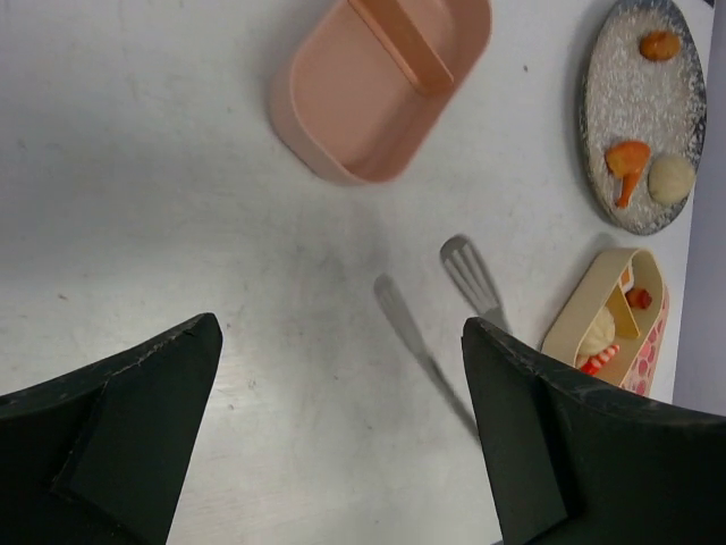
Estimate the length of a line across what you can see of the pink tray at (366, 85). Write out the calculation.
Actual size ≈ 10.4 cm
Edge pixels: (315, 29), (441, 113)
Apparent size = √((441 - 315)² + (113 - 29)²) = 151 px
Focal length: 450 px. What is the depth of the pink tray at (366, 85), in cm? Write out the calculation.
Depth = focal length × actual size / apparent size = 450 × 10.4 / 151 = 31.0 cm
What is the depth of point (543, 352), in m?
0.465
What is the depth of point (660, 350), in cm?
62.1
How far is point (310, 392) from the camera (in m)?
0.330
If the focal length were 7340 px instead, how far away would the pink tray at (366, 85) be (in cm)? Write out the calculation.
Depth = focal length × actual size / apparent size = 7340 × 10.4 / 151 = 505.5 cm
